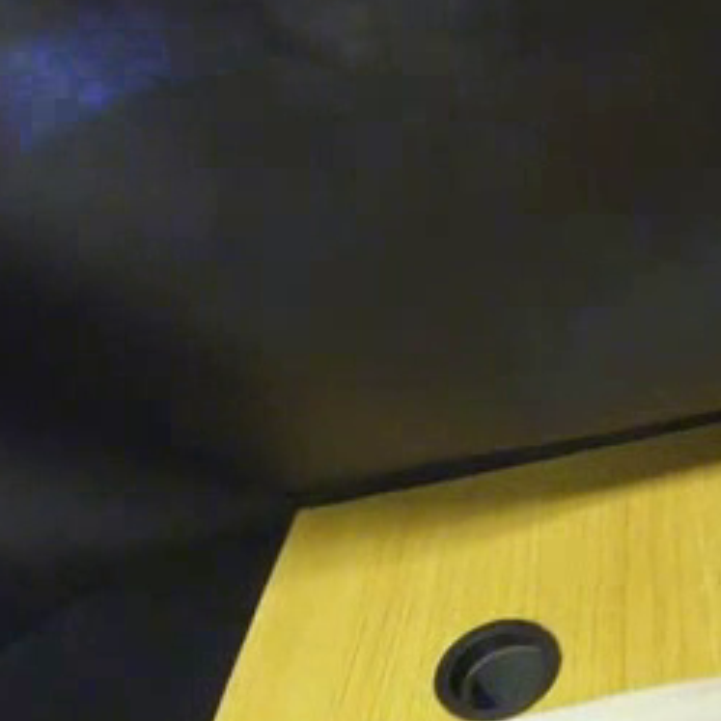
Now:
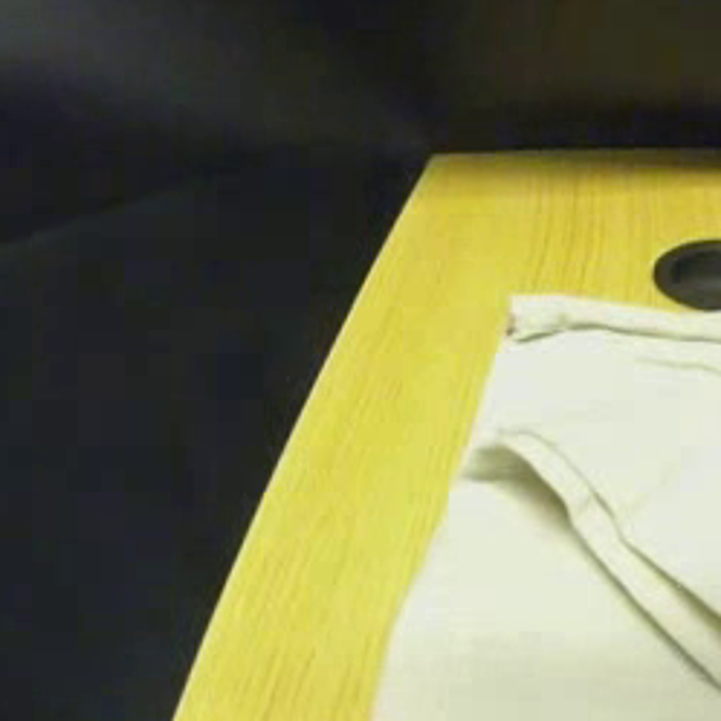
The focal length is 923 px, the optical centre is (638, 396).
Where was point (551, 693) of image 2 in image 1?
out of view
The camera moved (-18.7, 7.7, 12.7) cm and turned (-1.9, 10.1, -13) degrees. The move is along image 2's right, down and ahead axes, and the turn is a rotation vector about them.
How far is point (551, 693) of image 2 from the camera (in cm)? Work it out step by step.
In image 1: out of view, so can't triangulate
Estimated depth ≈ 19.8 cm
